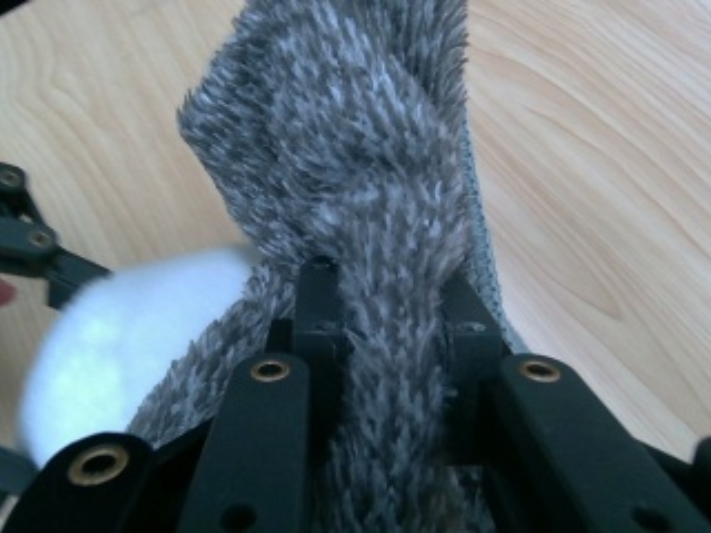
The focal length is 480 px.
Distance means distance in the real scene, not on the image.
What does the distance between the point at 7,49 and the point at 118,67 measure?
94 millimetres

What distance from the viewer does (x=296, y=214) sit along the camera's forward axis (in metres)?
0.095

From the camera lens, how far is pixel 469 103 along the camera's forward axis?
260 mm

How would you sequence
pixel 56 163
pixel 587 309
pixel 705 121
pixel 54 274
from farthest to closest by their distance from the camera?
pixel 56 163
pixel 705 121
pixel 587 309
pixel 54 274

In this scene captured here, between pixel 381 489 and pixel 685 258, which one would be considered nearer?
pixel 381 489

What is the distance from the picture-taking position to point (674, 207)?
0.735 ft

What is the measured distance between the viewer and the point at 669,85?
0.821 ft

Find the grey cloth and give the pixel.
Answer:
(356, 145)

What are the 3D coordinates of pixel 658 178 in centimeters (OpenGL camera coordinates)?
(14.2, 4.1, -23.0)

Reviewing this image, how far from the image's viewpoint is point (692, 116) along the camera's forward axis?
242 mm

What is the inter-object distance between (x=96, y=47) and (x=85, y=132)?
7.1 centimetres

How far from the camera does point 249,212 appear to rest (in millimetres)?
105

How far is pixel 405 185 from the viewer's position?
0.280 feet

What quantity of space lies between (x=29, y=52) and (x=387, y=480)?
38.1cm

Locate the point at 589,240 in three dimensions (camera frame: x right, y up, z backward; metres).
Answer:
(0.106, 0.012, -0.222)

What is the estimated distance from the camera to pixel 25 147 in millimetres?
286

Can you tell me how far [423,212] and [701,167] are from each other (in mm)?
212

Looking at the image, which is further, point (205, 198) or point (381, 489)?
point (205, 198)
